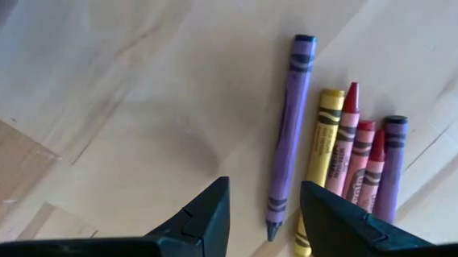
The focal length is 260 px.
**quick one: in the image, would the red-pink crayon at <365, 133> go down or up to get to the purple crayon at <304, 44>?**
Up.

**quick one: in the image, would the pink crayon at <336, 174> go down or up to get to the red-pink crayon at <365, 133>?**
Up.

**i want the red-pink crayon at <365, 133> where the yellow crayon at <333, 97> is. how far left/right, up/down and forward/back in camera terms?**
1.6 cm left; 1.4 cm up; 0.6 cm back.

